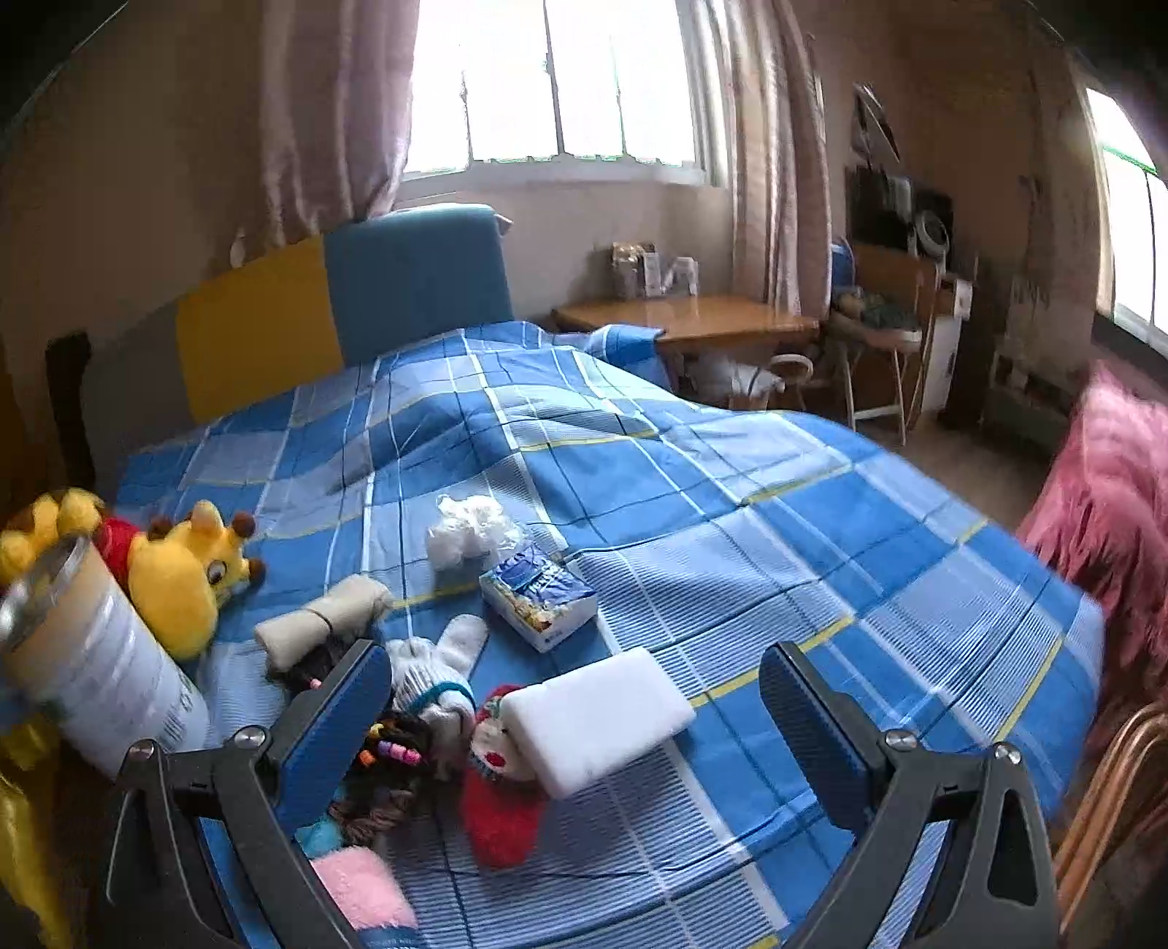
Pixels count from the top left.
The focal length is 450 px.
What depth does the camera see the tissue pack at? About 29.7 centimeters.
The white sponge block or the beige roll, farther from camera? The beige roll.
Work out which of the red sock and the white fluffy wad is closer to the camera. The red sock.
